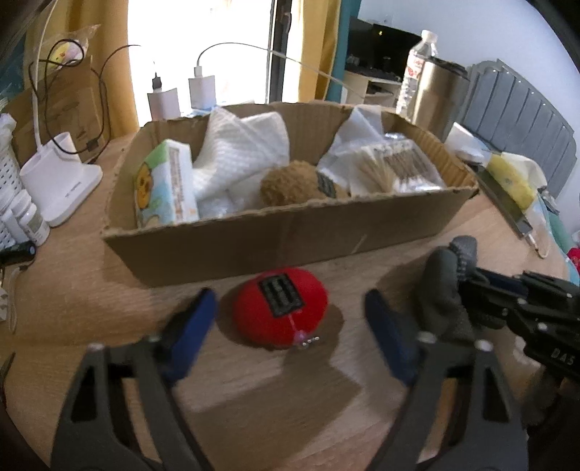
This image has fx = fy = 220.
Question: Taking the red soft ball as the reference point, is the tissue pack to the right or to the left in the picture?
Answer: left

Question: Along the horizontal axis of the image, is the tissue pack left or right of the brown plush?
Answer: left

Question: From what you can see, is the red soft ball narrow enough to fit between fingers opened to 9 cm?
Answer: yes

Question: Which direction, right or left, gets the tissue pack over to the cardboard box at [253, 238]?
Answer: right

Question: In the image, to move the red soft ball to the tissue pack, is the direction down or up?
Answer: up

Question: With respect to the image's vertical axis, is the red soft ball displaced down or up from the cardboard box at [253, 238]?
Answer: down

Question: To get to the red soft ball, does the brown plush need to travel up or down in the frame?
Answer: down

